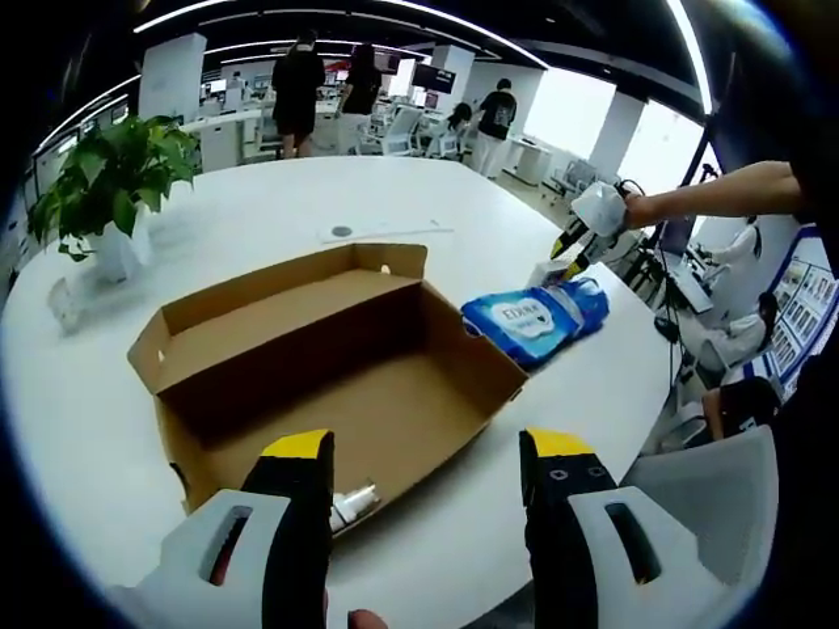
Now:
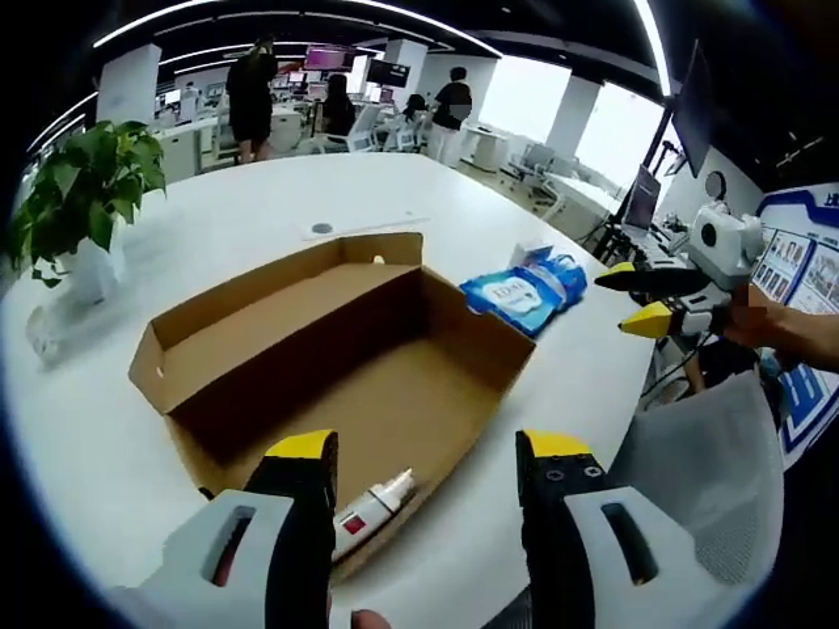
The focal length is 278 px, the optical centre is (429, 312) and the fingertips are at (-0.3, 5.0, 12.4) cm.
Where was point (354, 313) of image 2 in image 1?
[351, 320]
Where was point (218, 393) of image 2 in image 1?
[209, 381]
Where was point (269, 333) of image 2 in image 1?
[267, 330]
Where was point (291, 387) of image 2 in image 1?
[283, 384]
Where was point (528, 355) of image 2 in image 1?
[520, 386]
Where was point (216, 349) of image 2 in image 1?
[217, 340]
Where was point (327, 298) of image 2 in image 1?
[327, 302]
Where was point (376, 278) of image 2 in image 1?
[377, 288]
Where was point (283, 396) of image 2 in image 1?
[275, 392]
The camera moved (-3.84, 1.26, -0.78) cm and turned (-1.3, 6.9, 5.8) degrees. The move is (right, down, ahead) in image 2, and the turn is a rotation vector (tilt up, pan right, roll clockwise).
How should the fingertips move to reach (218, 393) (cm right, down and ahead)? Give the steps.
Same point in image 1: (209, 381)
Lens distortion: too large to triangulate
Depth by eye ≈ 15.9 cm
Right of the camera ≈ -16.1 cm
Down from the camera ≈ 6.2 cm
From the fingertips = (right, down, depth) - fingertips = (-16.1, 6.2, 15.9) - (-0.3, 5.0, 12.4) = (-15.8, 1.2, 3.5) cm
Between the fingers? no
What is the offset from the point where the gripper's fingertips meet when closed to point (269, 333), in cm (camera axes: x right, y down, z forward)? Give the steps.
Same point in image 1: (267, 330)
Lens distortion: too large to triangulate
Depth by eye ≈ 20.9 cm
Right of the camera ≈ -13.7 cm
Down from the camera ≈ 1.8 cm
From the fingertips = (right, down, depth) - fingertips = (-13.7, 1.8, 20.9) - (-0.3, 5.0, 12.4) = (-13.4, -3.2, 8.5) cm
Between the fingers? no
